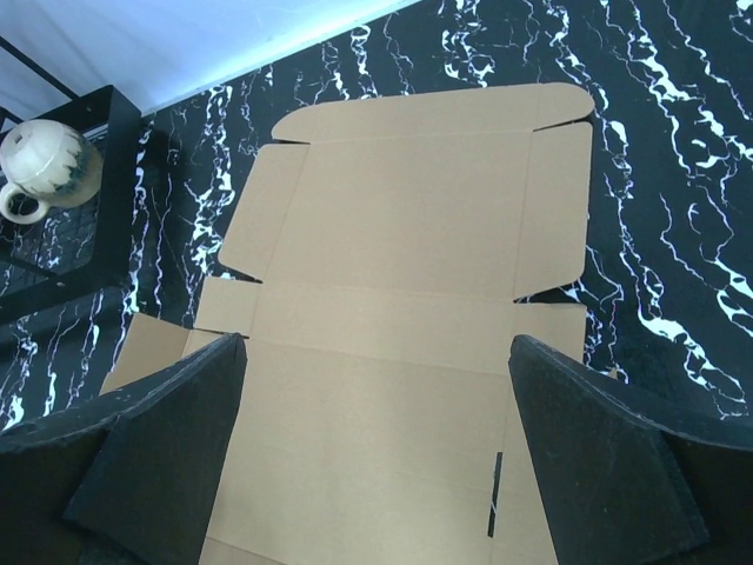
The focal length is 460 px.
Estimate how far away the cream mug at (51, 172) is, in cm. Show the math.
Real size ≈ 10.5 cm
Edges: (51, 120), (51, 206)
Size in pixels = 206 − 120 = 86 px
Depth = focal length × real size ÷ size in pixels = 460 × 10.5 ÷ 86 = 56.2 cm
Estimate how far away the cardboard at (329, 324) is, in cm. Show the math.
Real size ≈ 40.0 cm
Edges: (139, 324), (584, 324)
Size in pixels = 584 − 139 = 445 px
Depth = focal length × real size ÷ size in pixels = 460 × 40.0 ÷ 445 = 41.3 cm
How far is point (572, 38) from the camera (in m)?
0.47
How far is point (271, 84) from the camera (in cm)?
60.9
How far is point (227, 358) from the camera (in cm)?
13.3
